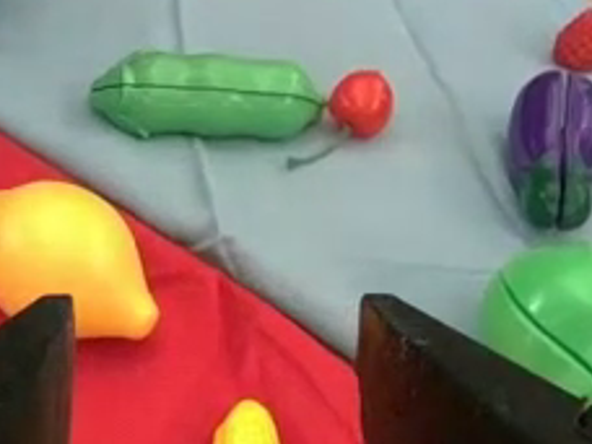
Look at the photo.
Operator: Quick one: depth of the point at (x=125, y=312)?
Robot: approx. 22.9 centimetres
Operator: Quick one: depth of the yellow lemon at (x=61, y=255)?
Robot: approx. 22.4 centimetres
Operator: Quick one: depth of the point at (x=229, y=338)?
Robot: approx. 24.6 centimetres
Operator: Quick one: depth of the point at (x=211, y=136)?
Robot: approx. 32.0 centimetres
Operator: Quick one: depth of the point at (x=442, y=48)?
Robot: approx. 40.3 centimetres
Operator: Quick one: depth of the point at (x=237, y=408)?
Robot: approx. 21.8 centimetres
